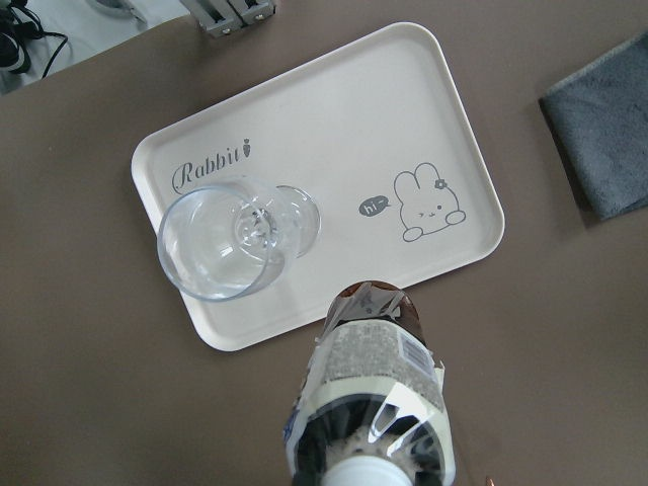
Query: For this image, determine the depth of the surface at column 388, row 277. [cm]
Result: 44.2
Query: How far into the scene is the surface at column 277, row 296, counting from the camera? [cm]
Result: 45.5
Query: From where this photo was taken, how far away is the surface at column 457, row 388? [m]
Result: 0.447
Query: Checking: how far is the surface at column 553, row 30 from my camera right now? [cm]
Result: 41.0
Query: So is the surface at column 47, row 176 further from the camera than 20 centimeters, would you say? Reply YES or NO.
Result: YES
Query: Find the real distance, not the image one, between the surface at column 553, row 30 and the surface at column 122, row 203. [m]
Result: 0.431
